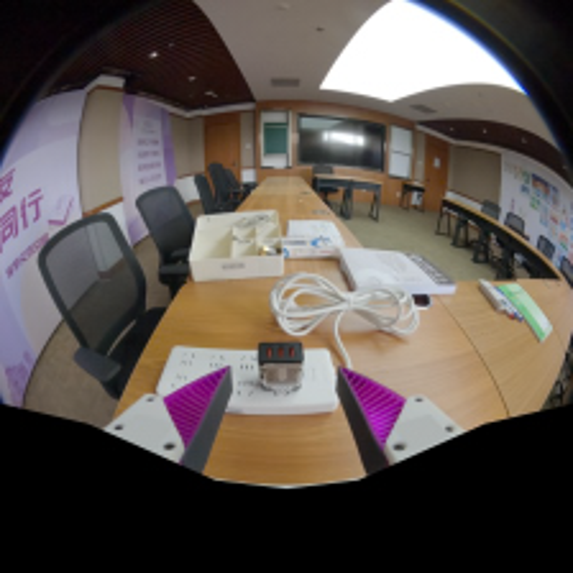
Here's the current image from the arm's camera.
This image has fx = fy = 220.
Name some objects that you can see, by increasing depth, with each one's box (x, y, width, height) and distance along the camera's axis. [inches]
- white power strip: [384, 396, 79, 67], 2.7 in
- white power strip: [156, 345, 184, 69], 10.1 in
- white storage box: [189, 210, 95, 71], 19.6 in
- white book: [340, 248, 115, 46], 19.7 in
- black mesh office chair: [136, 187, 58, 110], 44.6 in
- black mesh office chair: [194, 174, 41, 41], 63.1 in
- black mesh office chair: [225, 169, 31, 31], 84.1 in
- black mesh office chair: [207, 161, 36, 49], 87.3 in
- purple banner: [120, 95, 57, 148], 100.7 in
- black desk: [312, 174, 69, 46], 136.6 in
- black mesh office chair: [312, 164, 26, 43], 156.3 in
- large black display screen: [299, 115, 87, 56], 175.7 in
- black desk: [399, 182, 26, 30], 188.1 in

